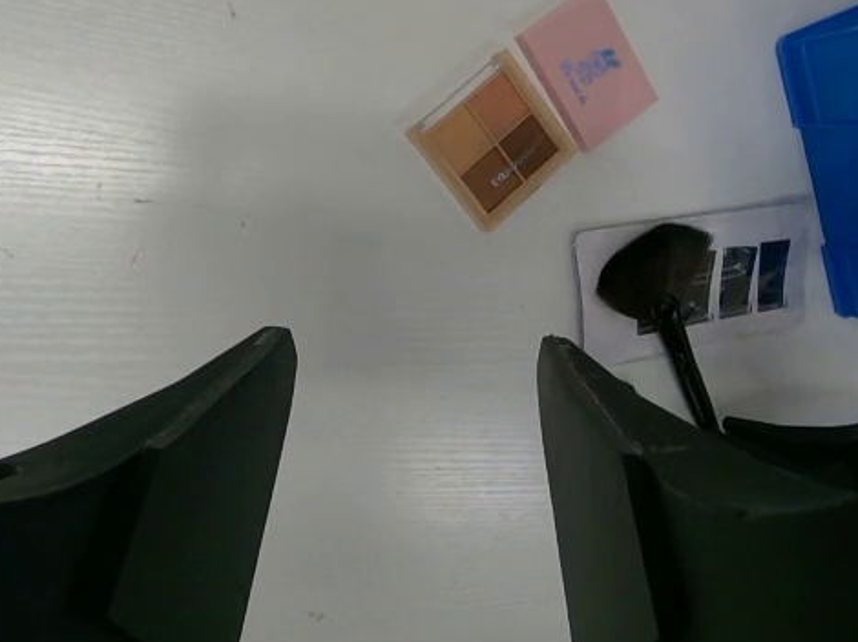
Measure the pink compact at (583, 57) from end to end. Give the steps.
Physical size ≈ 7.1 cm
Opposite edges: (555, 9), (622, 124)
Apparent size = √((622 − 555)² + (124 − 9)²) = 133 px
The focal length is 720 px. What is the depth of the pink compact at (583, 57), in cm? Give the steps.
Depth = focal length × physical size ÷ apparent size = 720 × 7.1 ÷ 133 = 38.4 cm
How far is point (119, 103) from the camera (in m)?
0.317
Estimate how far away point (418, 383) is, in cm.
38.2
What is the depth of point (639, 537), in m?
0.073
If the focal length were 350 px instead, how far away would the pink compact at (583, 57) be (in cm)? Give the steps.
Depth = focal length × physical size ÷ apparent size = 350 × 7.1 ÷ 133 = 18.7 cm
